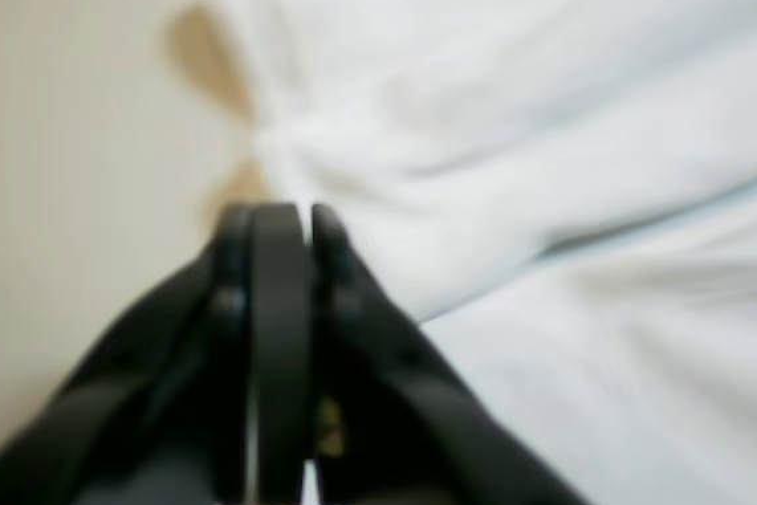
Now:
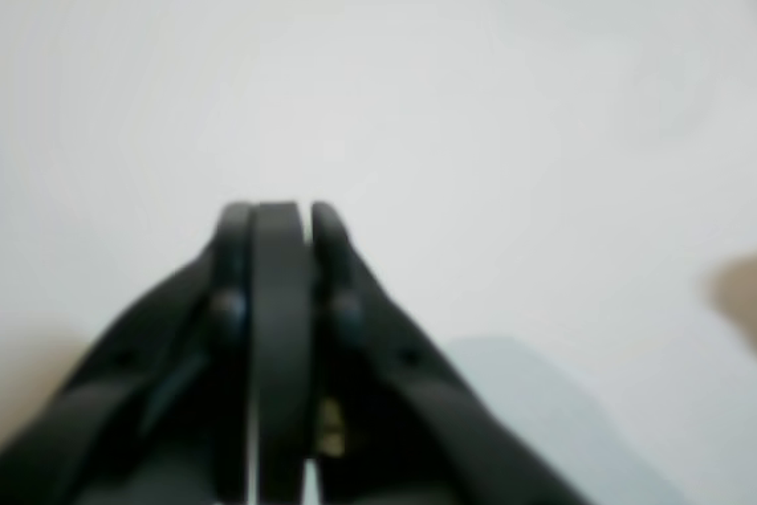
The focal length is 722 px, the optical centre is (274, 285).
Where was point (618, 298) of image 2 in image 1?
hidden
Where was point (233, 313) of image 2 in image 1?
on the gripper
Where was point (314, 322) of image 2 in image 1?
on the gripper
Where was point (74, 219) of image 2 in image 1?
out of view
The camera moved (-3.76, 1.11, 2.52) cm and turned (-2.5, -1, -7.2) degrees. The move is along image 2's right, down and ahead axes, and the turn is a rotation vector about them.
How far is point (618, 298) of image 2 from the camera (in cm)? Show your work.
In image 1: hidden, so can't triangulate
Depth ~ 16.6 cm
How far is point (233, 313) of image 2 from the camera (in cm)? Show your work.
In image 1: it moves with the camera, so can't triangulate
Depth ~ 9.6 cm
